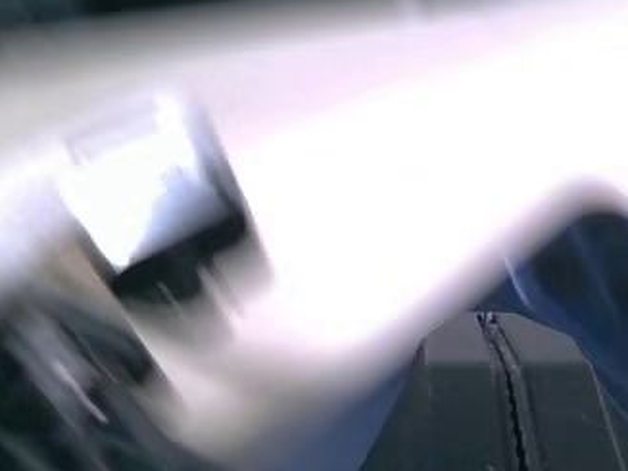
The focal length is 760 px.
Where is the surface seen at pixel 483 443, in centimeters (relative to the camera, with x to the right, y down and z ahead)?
(1.5, 1.8, 6.4)

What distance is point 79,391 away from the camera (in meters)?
0.149

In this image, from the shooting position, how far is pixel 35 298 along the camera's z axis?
16.0 centimetres

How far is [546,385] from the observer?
0.230 ft

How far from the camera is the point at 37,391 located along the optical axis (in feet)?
0.491

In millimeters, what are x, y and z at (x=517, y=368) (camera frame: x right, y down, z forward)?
(20, 13, 73)

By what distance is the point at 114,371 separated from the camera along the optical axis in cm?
15.8

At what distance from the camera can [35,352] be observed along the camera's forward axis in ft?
0.503

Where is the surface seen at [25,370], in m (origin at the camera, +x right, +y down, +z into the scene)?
(-0.054, 0.026, 0.151)

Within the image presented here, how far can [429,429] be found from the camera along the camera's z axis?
0.066 m

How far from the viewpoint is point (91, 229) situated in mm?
168

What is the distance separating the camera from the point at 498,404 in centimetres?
6.9

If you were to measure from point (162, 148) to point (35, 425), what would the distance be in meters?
0.060
